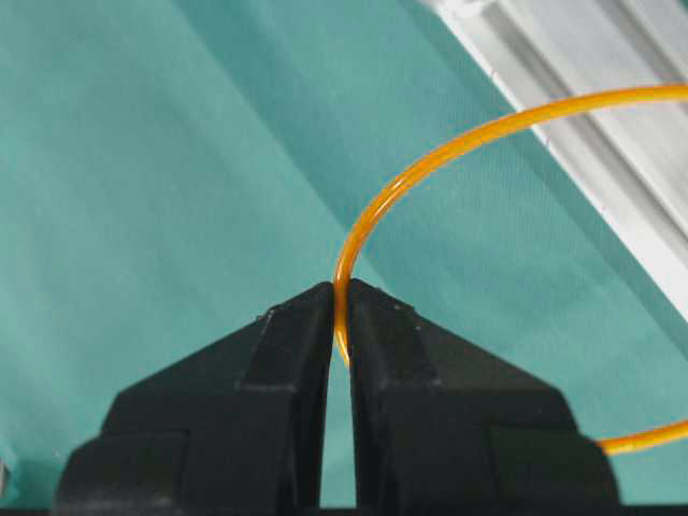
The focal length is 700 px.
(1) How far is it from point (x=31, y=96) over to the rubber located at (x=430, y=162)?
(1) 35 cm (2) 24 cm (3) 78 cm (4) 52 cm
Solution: (2) 24 cm
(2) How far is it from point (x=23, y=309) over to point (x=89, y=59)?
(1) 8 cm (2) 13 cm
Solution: (2) 13 cm
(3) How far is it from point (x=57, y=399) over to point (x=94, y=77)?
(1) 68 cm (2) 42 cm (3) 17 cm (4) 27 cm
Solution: (3) 17 cm
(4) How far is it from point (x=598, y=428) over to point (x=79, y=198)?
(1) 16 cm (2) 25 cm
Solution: (2) 25 cm
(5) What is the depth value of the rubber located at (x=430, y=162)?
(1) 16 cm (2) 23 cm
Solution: (1) 16 cm
